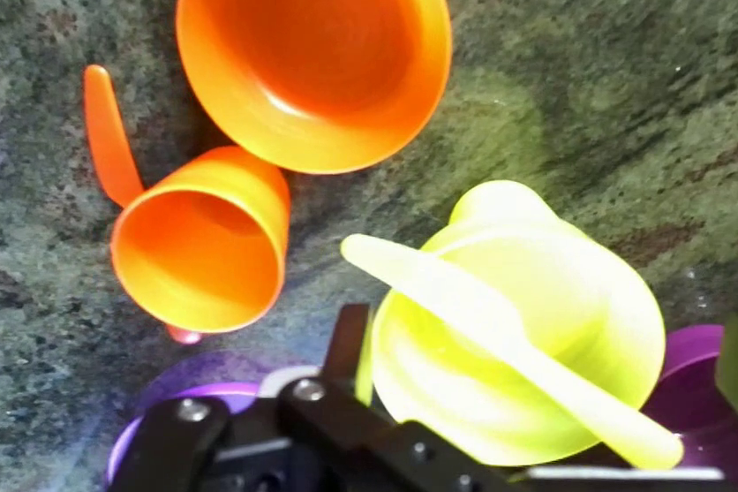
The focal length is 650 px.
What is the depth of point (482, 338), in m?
0.255
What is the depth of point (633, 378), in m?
0.272
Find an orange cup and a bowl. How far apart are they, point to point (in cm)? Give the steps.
Orange cup: pixel (205, 241), depth ≈ 36.0 cm
Bowl: pixel (317, 145), depth ≈ 32.8 cm
Offset across the image ≈ 8.3 cm
Depth offset = 36.0 − 32.8 = 3.2 cm
Straight-line distance = √(offset across the image² + depth offset²) = √(8.3² + 3.2²) = 8.9 cm
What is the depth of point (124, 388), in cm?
43.8
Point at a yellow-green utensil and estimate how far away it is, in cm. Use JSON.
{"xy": [507, 344], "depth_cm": 25.5}
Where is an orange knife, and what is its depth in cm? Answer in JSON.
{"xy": [109, 135], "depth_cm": 34.9}
